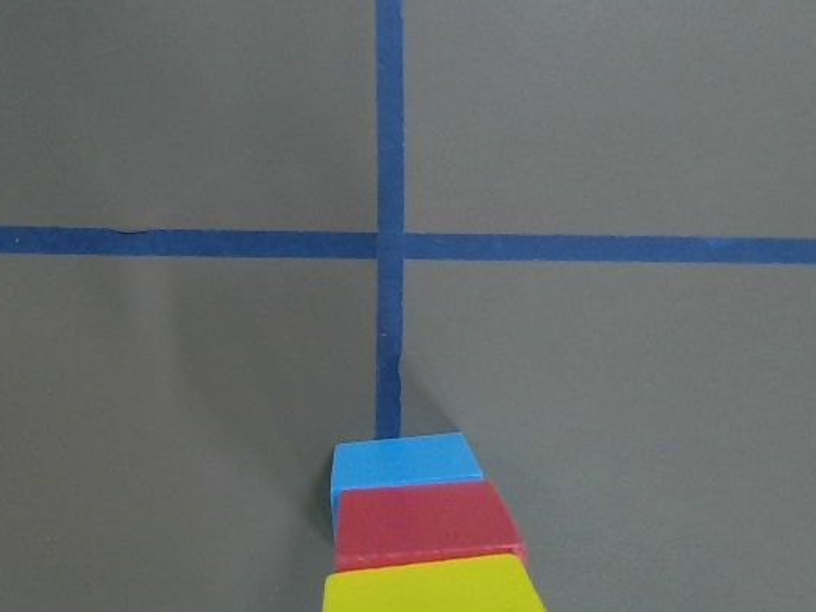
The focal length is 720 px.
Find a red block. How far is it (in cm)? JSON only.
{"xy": [403, 525], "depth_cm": 20.6}
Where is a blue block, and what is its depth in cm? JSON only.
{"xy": [417, 459], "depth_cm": 25.6}
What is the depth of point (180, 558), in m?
0.283
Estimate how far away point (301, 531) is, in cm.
28.4
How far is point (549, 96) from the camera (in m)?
0.270
